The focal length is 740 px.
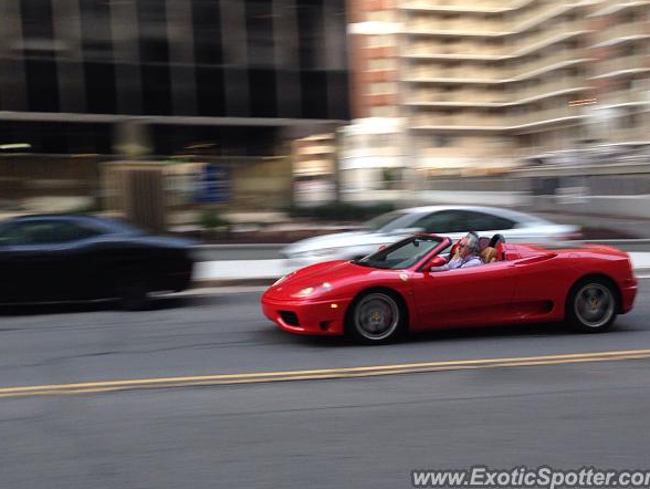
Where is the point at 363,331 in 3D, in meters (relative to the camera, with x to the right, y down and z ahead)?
(0.38, 0.87, 7.45)

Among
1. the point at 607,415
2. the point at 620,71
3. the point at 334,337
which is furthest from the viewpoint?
the point at 620,71

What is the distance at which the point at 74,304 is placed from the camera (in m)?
10.9

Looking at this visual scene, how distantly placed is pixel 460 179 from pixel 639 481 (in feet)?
137

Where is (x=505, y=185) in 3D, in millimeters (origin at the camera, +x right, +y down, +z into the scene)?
(9380, -3070, 38453)

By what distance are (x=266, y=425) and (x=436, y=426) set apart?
1.15 metres

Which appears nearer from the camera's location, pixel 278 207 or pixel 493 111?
pixel 278 207

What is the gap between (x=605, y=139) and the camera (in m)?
55.0

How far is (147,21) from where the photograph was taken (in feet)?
73.4

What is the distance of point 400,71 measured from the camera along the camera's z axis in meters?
26.1

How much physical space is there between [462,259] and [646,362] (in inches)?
78.6

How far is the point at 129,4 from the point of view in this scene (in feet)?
72.7

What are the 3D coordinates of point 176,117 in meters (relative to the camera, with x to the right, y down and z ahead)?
(-4.55, -3.88, 22.70)

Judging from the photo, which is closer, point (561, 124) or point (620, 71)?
point (620, 71)

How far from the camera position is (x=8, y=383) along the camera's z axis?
6271mm

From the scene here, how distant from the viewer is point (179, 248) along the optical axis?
10385 mm

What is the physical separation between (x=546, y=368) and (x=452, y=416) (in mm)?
1684

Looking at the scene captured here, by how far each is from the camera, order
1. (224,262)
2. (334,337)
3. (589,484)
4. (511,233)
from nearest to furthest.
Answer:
(589,484)
(334,337)
(511,233)
(224,262)

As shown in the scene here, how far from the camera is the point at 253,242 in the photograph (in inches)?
692

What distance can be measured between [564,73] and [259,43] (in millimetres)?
45261

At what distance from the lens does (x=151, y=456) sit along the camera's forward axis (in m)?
4.50

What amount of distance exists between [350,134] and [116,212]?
149ft

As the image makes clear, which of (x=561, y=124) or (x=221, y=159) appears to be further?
(x=561, y=124)
